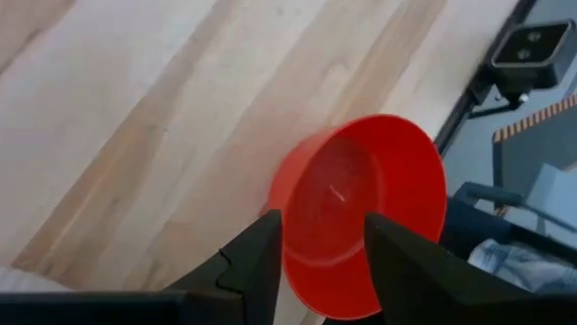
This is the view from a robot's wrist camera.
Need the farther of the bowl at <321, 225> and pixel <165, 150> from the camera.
the bowl at <321, 225>

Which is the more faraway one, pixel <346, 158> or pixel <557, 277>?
pixel <557, 277>

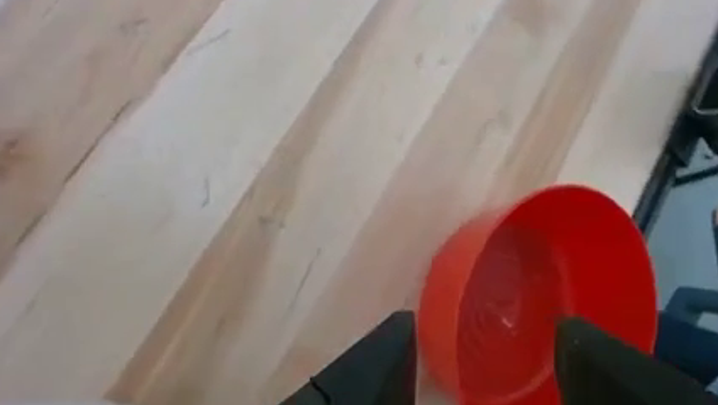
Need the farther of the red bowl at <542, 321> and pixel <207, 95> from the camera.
the red bowl at <542, 321>

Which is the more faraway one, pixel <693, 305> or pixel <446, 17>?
pixel <693, 305>

